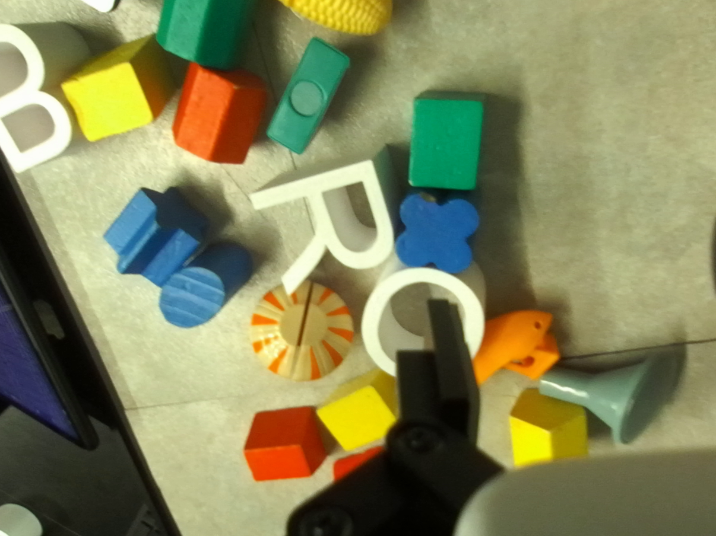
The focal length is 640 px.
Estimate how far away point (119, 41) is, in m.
0.329
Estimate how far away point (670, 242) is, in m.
0.320
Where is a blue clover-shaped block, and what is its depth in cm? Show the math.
Location: (442, 220)
Edge pixels: (404, 226), (472, 234)
Span in pixels = √((472 - 404)² + (234 - 226)²) = 68 px
Physical span ≈ 3.2 cm
Distance from the camera = focal length × physical span / span in pixels = 640 × 3.2 / 68 = 30.1 cm
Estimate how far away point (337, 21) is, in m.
0.263
